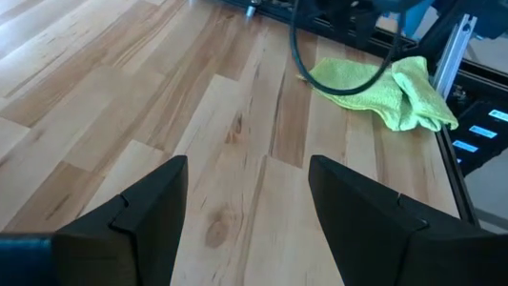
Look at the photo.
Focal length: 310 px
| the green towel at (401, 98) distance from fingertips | 39.4 cm |
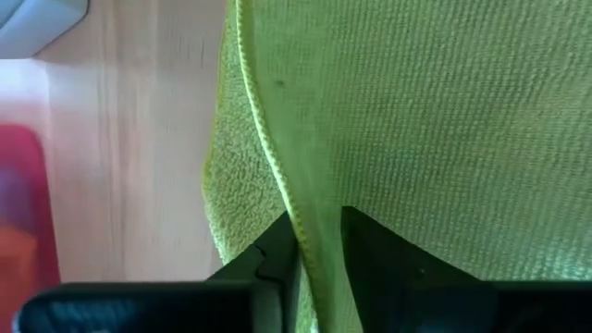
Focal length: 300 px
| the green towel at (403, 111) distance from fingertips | 4.7 cm |
